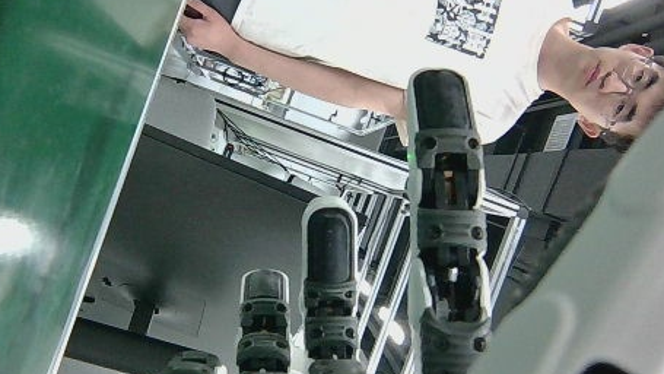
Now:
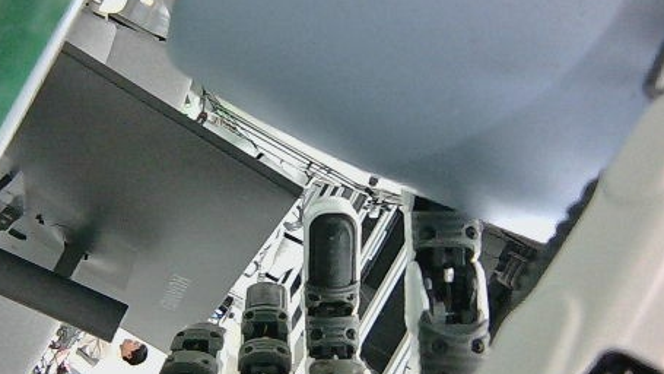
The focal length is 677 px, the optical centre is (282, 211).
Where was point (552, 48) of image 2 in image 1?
out of view
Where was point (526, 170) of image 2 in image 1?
out of view
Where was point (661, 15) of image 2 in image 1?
out of view
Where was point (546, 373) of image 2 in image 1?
on the gripper
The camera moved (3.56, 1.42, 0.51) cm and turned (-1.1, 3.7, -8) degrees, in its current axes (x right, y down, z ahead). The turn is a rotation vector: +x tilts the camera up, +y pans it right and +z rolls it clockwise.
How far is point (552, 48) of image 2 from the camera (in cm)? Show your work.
Match in image 1: out of view, so can't triangulate
Depth by eye ~ 10.4 cm
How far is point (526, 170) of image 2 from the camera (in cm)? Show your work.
Match in image 1: out of view, so can't triangulate
Depth by eye ~ 11.8 cm
